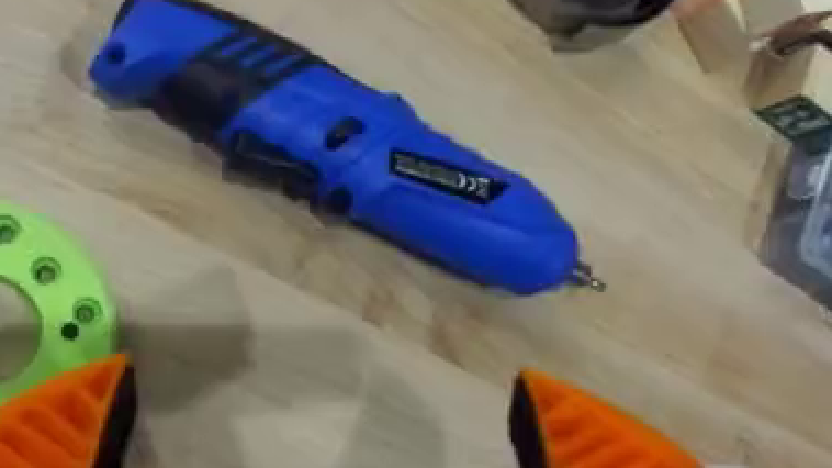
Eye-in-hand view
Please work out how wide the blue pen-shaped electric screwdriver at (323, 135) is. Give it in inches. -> 1.9 inches.
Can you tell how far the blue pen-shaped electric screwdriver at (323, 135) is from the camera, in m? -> 0.289 metres.
